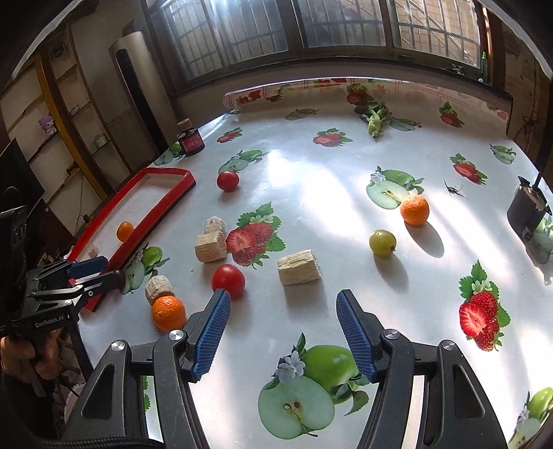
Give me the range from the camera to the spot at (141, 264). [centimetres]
Around 26.2 cm.

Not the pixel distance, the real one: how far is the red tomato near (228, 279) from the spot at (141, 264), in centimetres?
The distance is about 17.6 cm.

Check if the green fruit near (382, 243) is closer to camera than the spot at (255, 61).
Yes.

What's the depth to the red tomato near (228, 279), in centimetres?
Depth: 18.6 cm.

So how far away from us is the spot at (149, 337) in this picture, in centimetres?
Somewhere near 18.6 cm.

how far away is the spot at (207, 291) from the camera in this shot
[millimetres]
Close to 211 mm.

